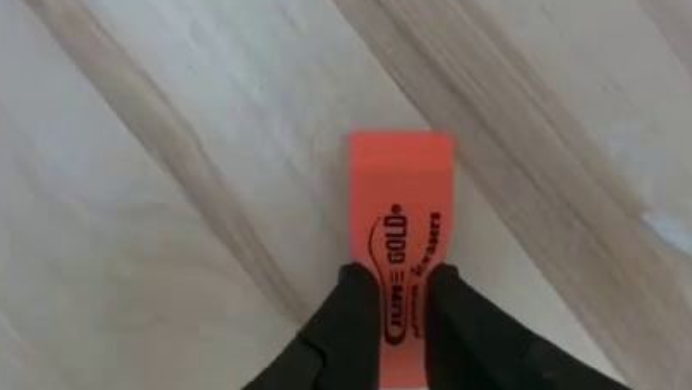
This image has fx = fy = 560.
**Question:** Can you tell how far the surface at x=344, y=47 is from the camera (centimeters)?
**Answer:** around 9.9 centimeters

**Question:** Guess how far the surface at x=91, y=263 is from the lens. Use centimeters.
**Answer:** around 10.4 centimeters

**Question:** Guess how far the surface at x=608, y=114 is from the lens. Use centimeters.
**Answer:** around 10.1 centimeters

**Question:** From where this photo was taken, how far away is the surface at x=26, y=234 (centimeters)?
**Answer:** around 10.3 centimeters

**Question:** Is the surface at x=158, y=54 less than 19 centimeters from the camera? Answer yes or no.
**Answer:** yes

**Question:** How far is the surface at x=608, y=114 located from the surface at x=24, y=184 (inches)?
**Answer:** around 4.3 inches

